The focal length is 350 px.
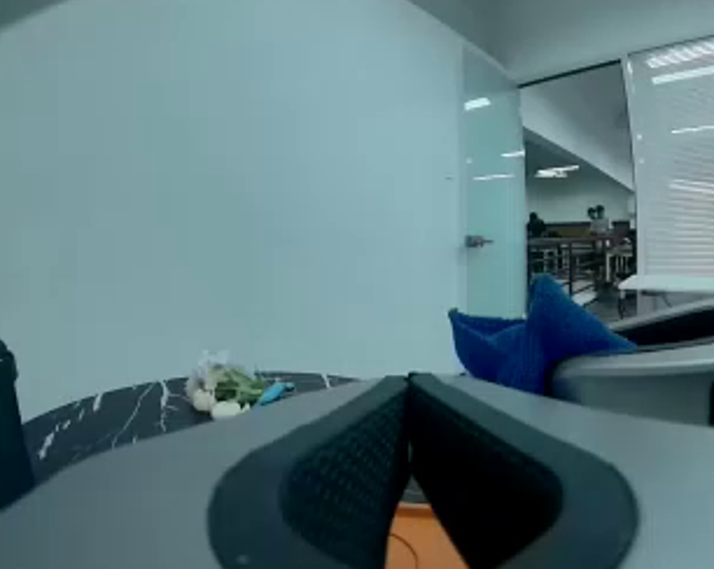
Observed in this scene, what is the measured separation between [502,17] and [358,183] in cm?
222.7

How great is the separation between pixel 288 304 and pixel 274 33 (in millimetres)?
1139

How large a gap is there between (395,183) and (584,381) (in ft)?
5.575

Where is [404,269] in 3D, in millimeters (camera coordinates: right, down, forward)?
(243, -73, 1801)

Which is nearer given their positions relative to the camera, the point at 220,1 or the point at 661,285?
the point at 220,1

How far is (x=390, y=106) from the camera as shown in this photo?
1664 mm

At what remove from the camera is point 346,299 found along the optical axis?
158.5 cm

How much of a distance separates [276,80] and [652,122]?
2.406 metres

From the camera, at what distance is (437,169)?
6.262ft

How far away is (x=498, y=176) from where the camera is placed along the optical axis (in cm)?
230.7

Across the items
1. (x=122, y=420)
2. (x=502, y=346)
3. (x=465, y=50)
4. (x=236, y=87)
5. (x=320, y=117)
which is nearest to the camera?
(x=502, y=346)

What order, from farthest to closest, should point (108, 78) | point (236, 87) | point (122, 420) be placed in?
point (236, 87)
point (108, 78)
point (122, 420)

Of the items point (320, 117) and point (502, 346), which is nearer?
point (502, 346)

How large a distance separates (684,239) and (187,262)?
2.736 m

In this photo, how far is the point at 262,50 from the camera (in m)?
1.223

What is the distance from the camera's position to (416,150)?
70.56 inches

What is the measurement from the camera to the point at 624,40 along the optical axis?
5.321ft

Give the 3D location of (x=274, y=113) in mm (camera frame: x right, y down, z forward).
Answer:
(-348, -670, 1287)

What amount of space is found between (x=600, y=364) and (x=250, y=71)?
58.55 inches

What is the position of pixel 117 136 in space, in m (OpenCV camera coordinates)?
(-0.793, -0.436, 0.977)

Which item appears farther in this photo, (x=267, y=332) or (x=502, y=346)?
(x=267, y=332)

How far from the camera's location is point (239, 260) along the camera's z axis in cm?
127.5

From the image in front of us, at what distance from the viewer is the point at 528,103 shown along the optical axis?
2.567 m
